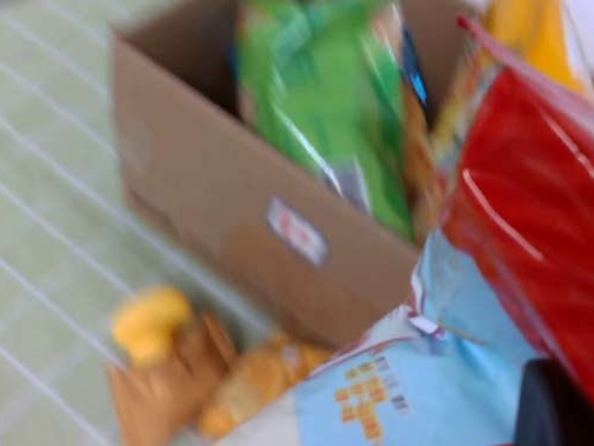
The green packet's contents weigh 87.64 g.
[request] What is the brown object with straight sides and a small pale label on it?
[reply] It is an open cardboard box.
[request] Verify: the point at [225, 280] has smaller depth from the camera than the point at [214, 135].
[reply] No
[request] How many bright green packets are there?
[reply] There is one bright green packet.
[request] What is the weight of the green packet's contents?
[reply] The green packet's contents weigh 87.64 g.
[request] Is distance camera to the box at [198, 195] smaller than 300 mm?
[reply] No
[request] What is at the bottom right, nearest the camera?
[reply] A shiny red and light blue plastic packet
